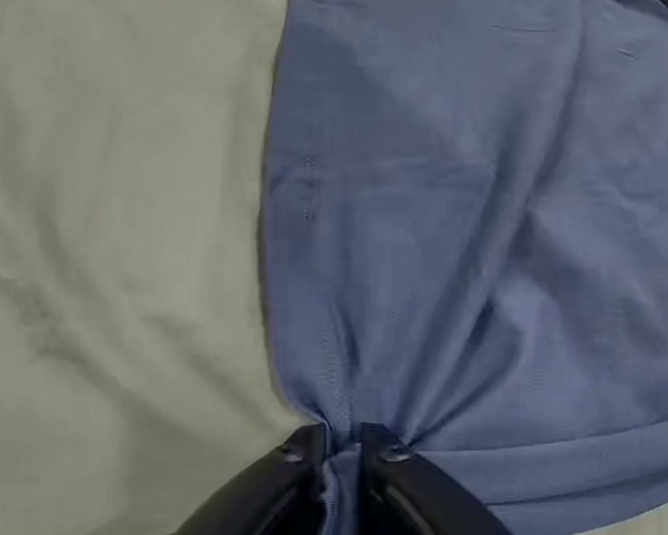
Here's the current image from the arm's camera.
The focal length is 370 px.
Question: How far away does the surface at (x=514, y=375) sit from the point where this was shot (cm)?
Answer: Roughly 15.0 cm

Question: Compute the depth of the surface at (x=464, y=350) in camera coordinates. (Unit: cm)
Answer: Roughly 15.5 cm

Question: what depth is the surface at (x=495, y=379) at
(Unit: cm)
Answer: Roughly 15.1 cm

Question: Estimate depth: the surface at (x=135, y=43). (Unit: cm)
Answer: Roughly 18.9 cm

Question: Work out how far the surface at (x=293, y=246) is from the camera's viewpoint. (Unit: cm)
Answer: Roughly 16.3 cm

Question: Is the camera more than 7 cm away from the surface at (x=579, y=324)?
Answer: Yes

